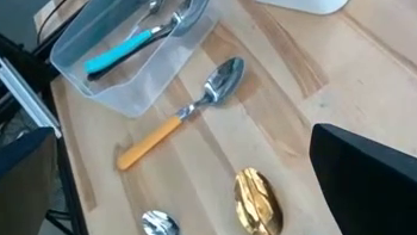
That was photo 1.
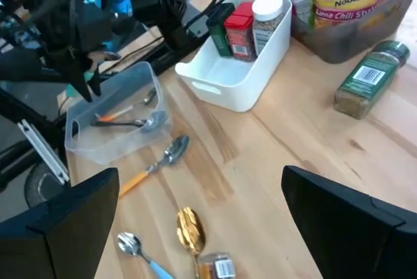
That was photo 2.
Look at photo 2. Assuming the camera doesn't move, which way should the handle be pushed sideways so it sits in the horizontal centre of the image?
Right

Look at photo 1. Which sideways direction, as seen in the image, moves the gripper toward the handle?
Left

